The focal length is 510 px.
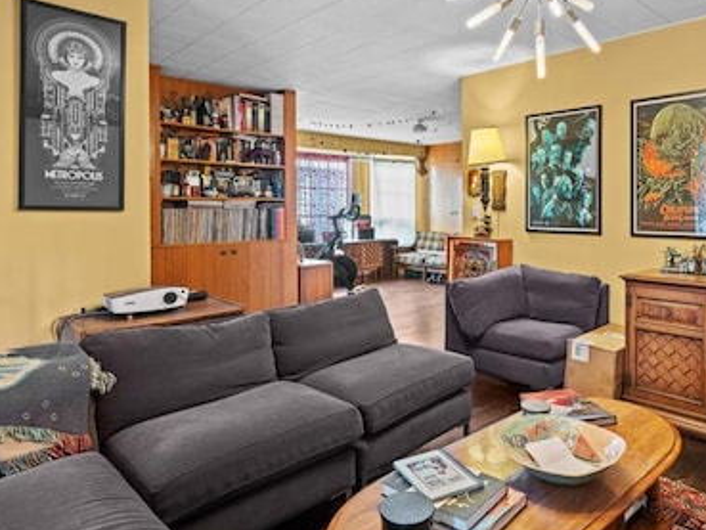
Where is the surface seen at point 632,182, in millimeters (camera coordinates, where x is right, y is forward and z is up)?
(2069, 3446, 603)

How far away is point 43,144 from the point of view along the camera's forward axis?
2628 mm

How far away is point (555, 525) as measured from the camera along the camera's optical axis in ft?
4.67

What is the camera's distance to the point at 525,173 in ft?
13.9

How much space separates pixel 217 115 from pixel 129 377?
340 centimetres

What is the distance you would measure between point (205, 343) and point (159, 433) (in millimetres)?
490

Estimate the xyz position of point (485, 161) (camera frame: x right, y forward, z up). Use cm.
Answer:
(121, 441, 94)

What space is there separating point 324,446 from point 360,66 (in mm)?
3436

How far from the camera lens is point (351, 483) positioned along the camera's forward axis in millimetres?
2250

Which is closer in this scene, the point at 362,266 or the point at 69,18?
the point at 69,18

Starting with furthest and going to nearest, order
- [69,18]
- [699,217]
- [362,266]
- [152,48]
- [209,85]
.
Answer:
[362,266] → [209,85] → [152,48] → [699,217] → [69,18]

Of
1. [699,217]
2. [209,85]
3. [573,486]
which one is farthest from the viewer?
[209,85]

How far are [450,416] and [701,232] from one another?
211 centimetres

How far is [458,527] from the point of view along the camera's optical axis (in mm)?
1398

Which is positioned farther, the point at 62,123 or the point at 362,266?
the point at 362,266

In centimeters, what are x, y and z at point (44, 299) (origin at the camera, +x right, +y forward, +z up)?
(-148, 275, -15)

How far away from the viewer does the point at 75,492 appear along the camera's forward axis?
159cm

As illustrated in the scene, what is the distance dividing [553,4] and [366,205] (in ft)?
24.0

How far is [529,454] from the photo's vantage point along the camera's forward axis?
1.66 meters

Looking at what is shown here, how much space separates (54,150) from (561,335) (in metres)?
3.07

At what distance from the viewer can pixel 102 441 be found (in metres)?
2.08

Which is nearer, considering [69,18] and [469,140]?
[69,18]

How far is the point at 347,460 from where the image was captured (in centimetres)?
224
